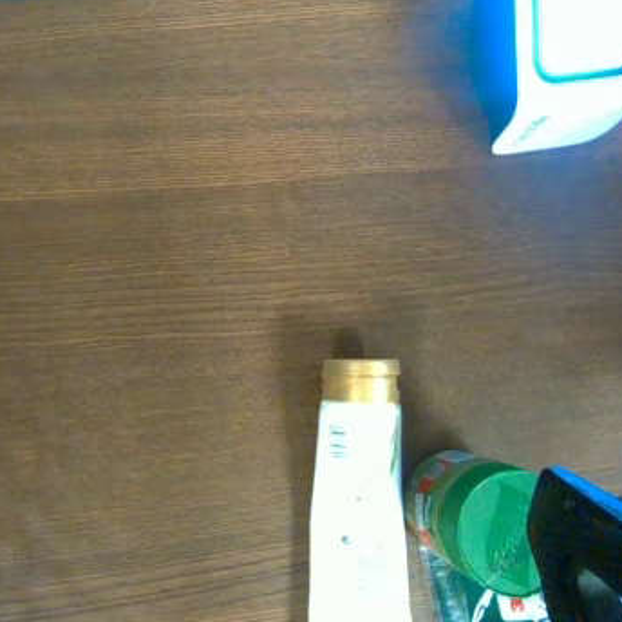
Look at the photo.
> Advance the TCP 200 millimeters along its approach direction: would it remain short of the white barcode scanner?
yep
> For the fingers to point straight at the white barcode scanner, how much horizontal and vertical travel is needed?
right: 195 millimeters, then up: 69 millimeters
